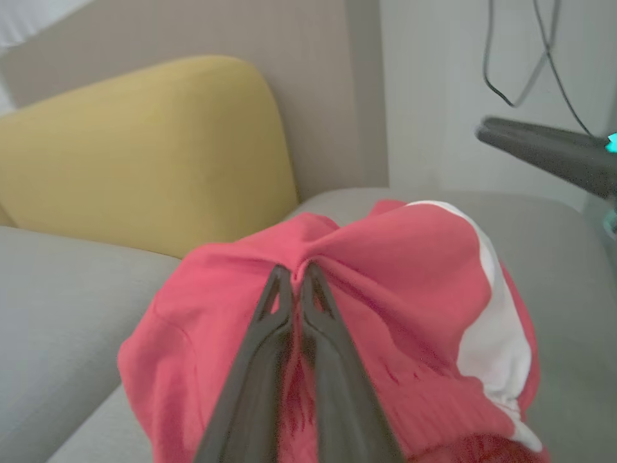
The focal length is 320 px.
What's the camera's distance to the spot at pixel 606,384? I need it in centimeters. ~28.4 cm.
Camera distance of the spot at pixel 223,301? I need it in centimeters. ~11.6 cm.
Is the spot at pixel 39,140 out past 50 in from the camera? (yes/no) No.
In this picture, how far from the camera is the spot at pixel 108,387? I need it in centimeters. ~44.3 cm.
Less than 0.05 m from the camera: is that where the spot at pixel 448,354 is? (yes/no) No.
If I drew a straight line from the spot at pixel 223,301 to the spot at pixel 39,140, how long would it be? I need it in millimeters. ~986 mm.
